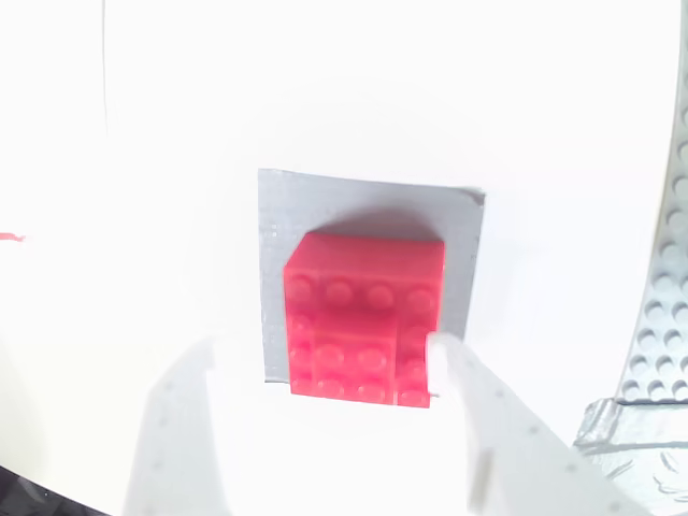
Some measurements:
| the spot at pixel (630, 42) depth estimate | 11 centimetres |
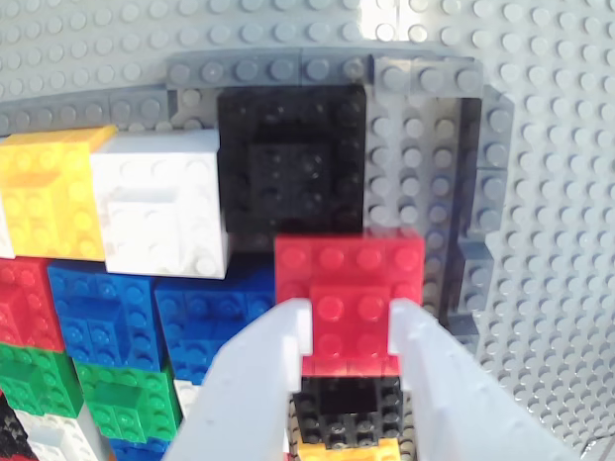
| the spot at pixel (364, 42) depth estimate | 12 centimetres |
